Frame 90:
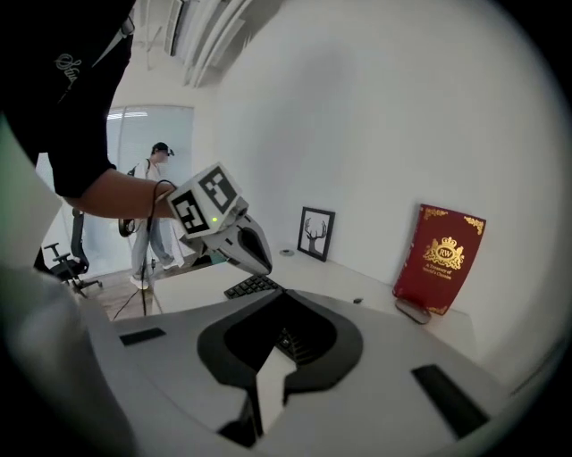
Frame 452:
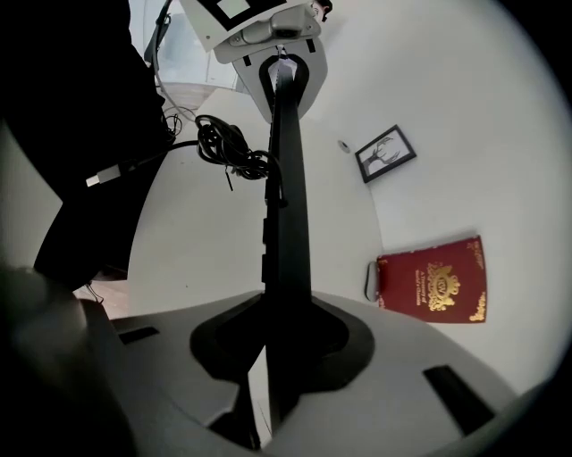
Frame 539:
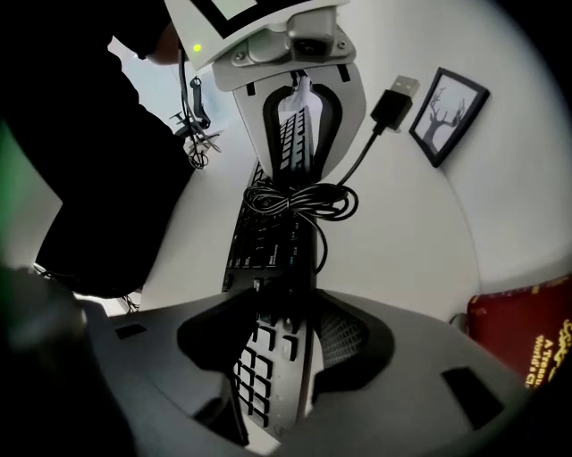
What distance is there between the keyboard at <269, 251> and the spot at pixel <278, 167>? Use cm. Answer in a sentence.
A string stretched from the keyboard at <269, 251> to the spot at pixel <278, 167> would measure 8.4 centimetres.

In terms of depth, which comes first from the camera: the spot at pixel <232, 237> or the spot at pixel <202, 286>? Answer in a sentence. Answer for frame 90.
Depth-wise, of the spot at pixel <232, 237> and the spot at pixel <202, 286>, the nearer is the spot at pixel <232, 237>.

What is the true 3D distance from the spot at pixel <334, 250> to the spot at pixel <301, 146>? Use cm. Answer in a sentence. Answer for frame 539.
The vector from the spot at pixel <334, 250> to the spot at pixel <301, 146> has a length of 14.0 centimetres.

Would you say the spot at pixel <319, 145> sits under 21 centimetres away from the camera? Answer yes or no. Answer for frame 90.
No.

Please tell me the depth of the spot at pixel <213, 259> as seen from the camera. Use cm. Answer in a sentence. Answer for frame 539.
Seen from the camera, the spot at pixel <213, 259> lies at a depth of 18.2 centimetres.

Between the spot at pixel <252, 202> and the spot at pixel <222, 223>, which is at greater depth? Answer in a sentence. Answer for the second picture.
Of the pair the spot at pixel <252, 202> and the spot at pixel <222, 223>, the one farther out is the spot at pixel <252, 202>.

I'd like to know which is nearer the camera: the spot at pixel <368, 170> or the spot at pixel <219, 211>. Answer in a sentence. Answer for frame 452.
For the spot at pixel <368, 170> versus the spot at pixel <219, 211>, closer to the camera is the spot at pixel <219, 211>.

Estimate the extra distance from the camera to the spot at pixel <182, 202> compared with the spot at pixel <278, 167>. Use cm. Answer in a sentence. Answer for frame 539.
The range offset of the spot at pixel <182, 202> beyond the spot at pixel <278, 167> is 12.1 centimetres.

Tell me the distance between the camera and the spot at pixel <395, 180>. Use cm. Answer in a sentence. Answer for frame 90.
The estimated depth of the spot at pixel <395, 180> from the camera is 32.2 centimetres.

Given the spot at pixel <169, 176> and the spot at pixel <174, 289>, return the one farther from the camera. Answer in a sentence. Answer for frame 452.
Between the spot at pixel <174, 289> and the spot at pixel <169, 176>, the one that lies farther from the camera is the spot at pixel <169, 176>.

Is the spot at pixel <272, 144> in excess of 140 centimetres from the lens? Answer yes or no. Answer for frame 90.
No.

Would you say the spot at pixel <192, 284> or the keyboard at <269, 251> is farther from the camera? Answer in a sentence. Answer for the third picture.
Between the keyboard at <269, 251> and the spot at pixel <192, 284>, the one that lies farther from the camera is the spot at pixel <192, 284>.

